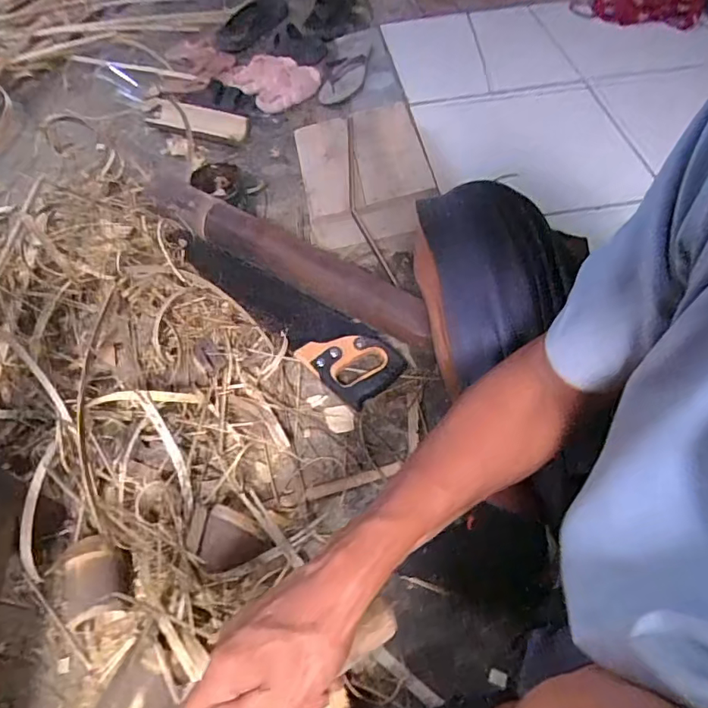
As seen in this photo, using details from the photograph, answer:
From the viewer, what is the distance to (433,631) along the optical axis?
60.4 centimetres

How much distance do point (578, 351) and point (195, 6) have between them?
5.367 ft

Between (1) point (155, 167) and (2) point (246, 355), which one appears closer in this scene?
(2) point (246, 355)

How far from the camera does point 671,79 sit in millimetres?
1103

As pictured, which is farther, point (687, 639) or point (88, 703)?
point (88, 703)

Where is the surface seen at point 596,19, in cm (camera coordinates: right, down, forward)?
(58.3, -80.4, 120.8)

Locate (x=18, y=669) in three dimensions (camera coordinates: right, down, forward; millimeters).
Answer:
(-406, 382, 609)

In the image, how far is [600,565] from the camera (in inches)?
11.64

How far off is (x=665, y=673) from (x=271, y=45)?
1.449 metres

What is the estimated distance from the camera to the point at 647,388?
28.1cm

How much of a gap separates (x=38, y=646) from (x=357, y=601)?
53.8 cm

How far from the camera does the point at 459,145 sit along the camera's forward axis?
108.9 centimetres

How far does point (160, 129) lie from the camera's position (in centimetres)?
117.5

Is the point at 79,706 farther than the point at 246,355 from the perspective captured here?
No

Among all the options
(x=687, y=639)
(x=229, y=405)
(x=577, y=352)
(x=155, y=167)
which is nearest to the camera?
(x=687, y=639)

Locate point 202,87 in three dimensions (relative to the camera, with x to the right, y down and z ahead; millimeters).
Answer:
(-367, -647, 1222)

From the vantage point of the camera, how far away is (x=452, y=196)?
0.497m

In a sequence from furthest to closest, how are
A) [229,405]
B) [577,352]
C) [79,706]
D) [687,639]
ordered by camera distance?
1. [229,405]
2. [79,706]
3. [577,352]
4. [687,639]

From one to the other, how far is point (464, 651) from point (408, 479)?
0.360m

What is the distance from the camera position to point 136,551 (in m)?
0.663

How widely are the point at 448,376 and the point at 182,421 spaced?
0.405m

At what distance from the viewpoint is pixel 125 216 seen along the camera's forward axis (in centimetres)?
84.6

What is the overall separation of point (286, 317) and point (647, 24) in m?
1.161
